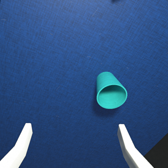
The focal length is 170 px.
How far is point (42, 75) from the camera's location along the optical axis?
46.3 cm

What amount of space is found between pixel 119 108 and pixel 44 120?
9.80 inches

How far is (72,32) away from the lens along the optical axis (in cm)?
41.1

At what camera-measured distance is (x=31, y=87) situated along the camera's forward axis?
0.48m

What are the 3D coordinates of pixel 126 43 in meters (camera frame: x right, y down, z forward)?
(0.110, -0.104, 0.437)

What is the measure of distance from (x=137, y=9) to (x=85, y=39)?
13.8cm

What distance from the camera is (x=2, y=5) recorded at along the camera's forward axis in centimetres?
36.7

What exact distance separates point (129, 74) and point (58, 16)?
0.820 ft

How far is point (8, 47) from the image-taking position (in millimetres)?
415

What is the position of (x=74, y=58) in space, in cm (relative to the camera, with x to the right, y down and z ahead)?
(-2.7, -6.8, 44.6)

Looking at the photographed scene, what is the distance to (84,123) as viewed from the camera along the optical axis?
1.863 feet

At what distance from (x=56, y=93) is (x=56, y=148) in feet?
0.82

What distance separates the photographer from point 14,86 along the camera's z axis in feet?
1.56

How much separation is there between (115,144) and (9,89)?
42.4 cm

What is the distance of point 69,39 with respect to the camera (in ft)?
1.38

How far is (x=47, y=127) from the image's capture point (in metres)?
0.57

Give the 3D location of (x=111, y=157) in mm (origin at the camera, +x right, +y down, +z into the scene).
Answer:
(109, 290, 672)
